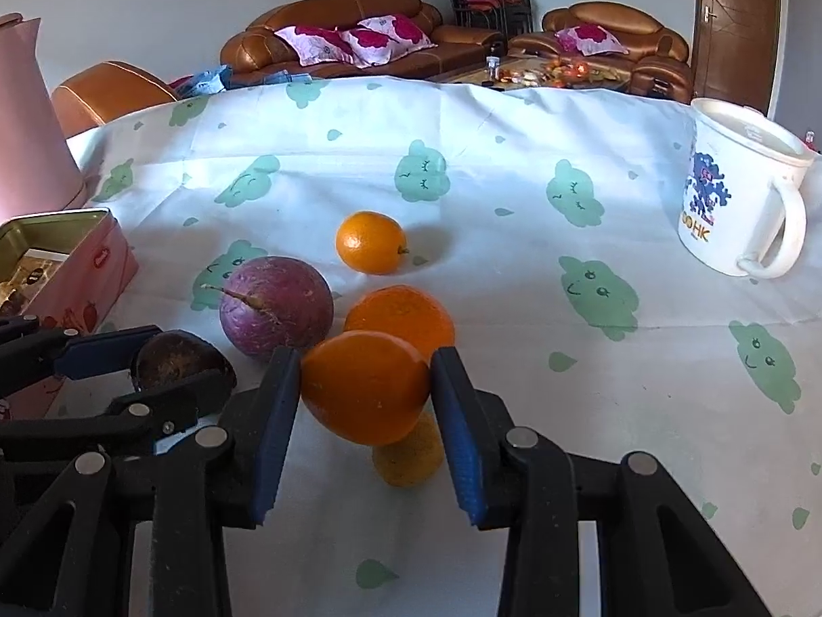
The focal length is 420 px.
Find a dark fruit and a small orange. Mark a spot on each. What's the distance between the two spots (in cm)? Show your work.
Dark fruit: pixel (171, 357), depth ≈ 15.9 cm
Small orange: pixel (363, 381), depth ≈ 11.0 cm
Difference in the image plane ≈ 8.1 cm
Depth difference = 15.9 - 11.0 = 4.9 cm
Total distance = √(difference in the image plane² + depth difference²) = √(8.1² + 4.9²) = 9.5 cm
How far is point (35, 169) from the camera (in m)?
0.312
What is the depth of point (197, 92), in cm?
128.0
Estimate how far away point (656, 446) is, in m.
0.126
